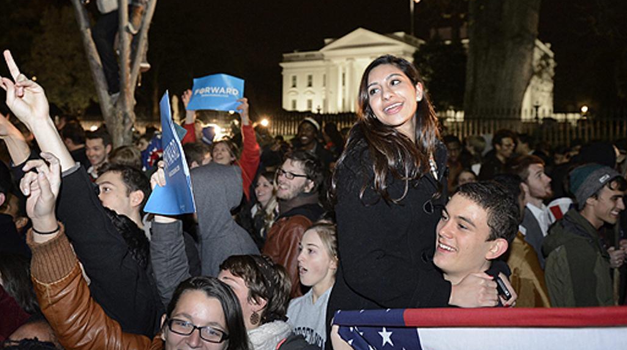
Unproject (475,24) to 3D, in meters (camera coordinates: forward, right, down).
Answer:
(17.89, 4.81, -4.47)

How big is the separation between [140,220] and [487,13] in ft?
51.2

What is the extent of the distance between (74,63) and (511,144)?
4673 centimetres

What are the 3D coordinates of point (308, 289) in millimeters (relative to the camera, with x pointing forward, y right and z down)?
(4751, -38, 900)

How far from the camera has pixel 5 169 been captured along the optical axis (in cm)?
414

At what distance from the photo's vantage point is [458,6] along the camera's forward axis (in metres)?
18.2

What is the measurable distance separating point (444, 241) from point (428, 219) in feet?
0.38

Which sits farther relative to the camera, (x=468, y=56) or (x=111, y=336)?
(x=468, y=56)

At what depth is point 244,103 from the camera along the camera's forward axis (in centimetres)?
678

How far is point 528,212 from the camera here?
5618 mm

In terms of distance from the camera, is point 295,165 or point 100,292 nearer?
point 100,292

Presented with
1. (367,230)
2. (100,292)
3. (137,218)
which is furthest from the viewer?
(137,218)

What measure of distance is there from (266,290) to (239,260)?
23cm

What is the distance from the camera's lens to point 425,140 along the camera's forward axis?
274 centimetres

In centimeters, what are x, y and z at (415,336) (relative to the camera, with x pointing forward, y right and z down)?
(201, 34, 54)

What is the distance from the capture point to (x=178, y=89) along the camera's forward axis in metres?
59.5

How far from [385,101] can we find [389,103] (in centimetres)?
2

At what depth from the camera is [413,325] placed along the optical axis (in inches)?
78.6

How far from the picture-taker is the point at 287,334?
10.6 feet

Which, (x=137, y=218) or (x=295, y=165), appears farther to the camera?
(x=295, y=165)

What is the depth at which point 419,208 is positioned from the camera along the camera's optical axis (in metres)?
2.46

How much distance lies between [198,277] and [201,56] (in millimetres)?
58871

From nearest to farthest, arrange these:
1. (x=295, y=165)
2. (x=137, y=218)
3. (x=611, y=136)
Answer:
(x=137, y=218), (x=295, y=165), (x=611, y=136)
